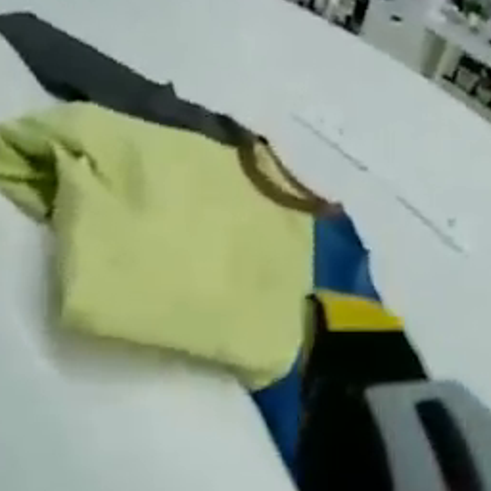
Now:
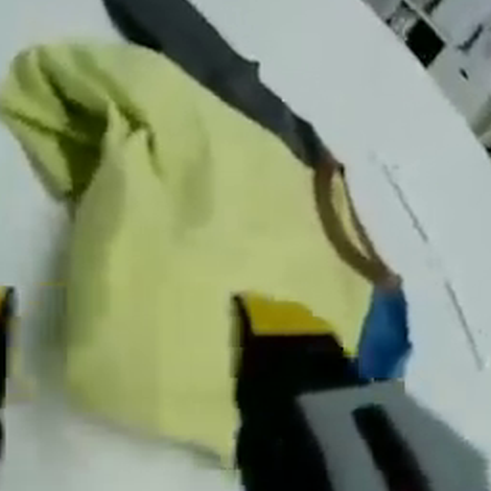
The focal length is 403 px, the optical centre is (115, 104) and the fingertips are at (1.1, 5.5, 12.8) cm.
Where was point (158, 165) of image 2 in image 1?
[102, 178]
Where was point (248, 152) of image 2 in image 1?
[175, 150]
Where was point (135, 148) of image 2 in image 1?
[81, 171]
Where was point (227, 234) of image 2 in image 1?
[173, 212]
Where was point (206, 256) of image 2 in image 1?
[159, 230]
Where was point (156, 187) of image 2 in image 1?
[105, 193]
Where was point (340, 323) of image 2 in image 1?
[289, 250]
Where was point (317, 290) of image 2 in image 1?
[265, 234]
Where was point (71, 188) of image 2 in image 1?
[47, 212]
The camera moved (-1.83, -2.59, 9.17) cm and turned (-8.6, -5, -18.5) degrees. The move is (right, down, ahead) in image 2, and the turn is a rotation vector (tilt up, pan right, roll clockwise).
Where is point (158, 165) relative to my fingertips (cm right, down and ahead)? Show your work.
Match in image 1: (102, 178)
Lens distortion: small
Corrected for the turn = (102, 178) rotated by (8.6, 5, 18.5) degrees = (124, 115)
Disparity in y = 115 − 165 = -50 px
Pixels from centre = 115 − 104 = 11 px
Depth = (focal length × move down − pixels from centre × move ahead) / disparity = (403 × (-2.59) − 11 × 9.17) / (-50) = (-1043.77 − 100.87) / (-50) = -1144.64 / (-50) = 22.9 cm
Right of the camera = (x − centre x) × depth / focal length = (158 − 115) × 22.9 / 403 = 2.4 cm
Down from the camera = (y − centre y) × depth / focal length = (165 − 104) × 22.9 / 403 = 3.5 cm
Offset = (right, down, depth) − fingertips = (2.4, 3.5, 22.9) − (1.1, 5.5, 12.8) = (1.3, -2.0, 10.1) cm
Between the fingers? no
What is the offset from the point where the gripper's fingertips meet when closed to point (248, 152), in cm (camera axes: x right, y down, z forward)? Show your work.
Match in image 1: (175, 150)
Lens distortion: too large to triangulate
Estimated depth ≈ 28.9 cm
Right of the camera ≈ 10.0 cm
Down from the camera ≈ 3.6 cm
Offset = (right, down, depth) − fingertips = (10.0, 3.6, 28.9) − (1.1, 5.5, 12.8) = (8.9, -1.9, 16.1) cm
Between the fingers? no
